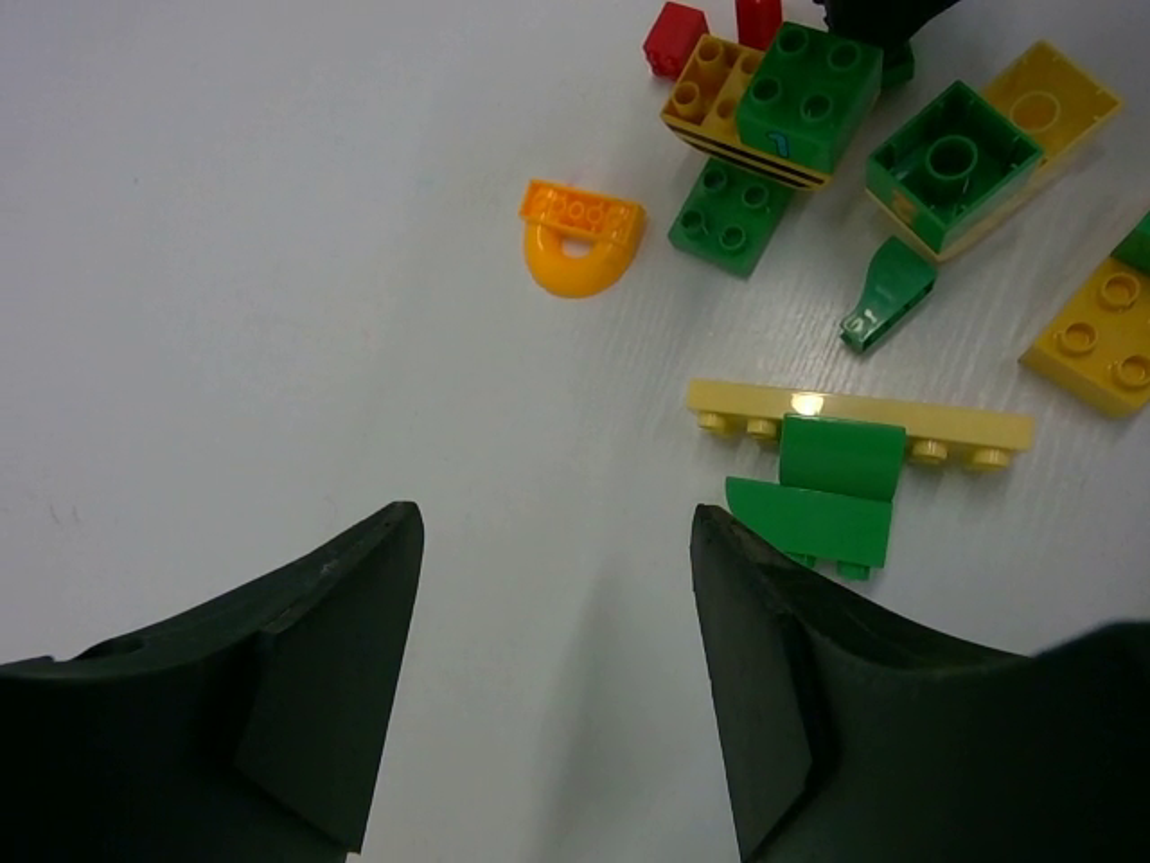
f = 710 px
The true width of the small green brick at (732, 211) is 33 millimeters.
In camera coordinates, the green square brick at (960, 160) has a depth of 196 millimeters.
From the viewpoint of this photo, the small green brick at (732, 211) is 245 millimeters away.
